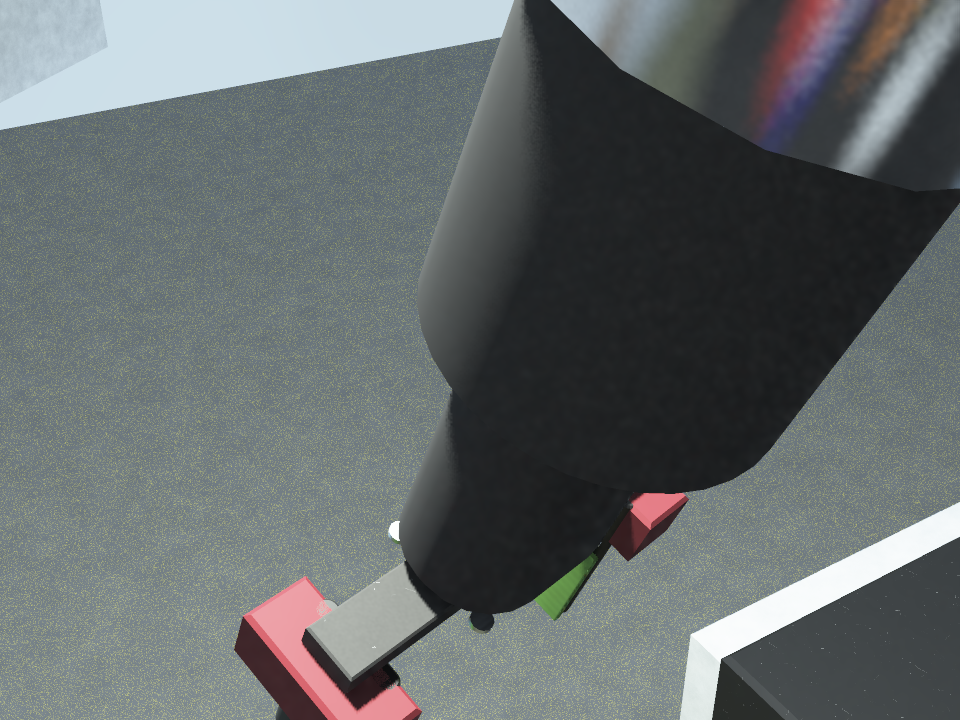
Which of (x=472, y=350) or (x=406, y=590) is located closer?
(x=472, y=350)

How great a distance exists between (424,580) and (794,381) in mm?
90

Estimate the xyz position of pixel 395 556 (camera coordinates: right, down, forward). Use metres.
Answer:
(-0.146, 0.340, 2.005)

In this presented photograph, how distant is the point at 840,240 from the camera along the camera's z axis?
138mm

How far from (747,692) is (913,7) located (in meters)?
0.676

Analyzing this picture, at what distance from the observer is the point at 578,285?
0.150 meters

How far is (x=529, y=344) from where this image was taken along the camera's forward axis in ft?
0.528

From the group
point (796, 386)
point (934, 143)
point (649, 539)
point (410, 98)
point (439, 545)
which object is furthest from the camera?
point (410, 98)

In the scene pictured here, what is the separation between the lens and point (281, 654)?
0.711 ft

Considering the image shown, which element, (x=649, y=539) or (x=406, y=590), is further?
(x=649, y=539)

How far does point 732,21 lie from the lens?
4.52 inches

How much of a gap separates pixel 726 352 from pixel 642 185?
0.028 meters

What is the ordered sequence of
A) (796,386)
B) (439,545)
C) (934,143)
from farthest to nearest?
1. (439,545)
2. (796,386)
3. (934,143)

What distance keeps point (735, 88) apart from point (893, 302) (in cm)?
280.8

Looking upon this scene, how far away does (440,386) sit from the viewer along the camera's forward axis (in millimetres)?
2456

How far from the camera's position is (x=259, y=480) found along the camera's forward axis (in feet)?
7.172

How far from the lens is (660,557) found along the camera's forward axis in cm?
200.0

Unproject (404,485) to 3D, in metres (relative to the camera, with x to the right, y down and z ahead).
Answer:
(-0.142, 0.235, 2.172)

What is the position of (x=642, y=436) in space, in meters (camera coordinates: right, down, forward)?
(0.023, 0.011, 0.164)

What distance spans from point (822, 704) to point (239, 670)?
1.256m

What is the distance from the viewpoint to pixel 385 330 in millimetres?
2654

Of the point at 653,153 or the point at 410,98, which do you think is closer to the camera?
the point at 653,153
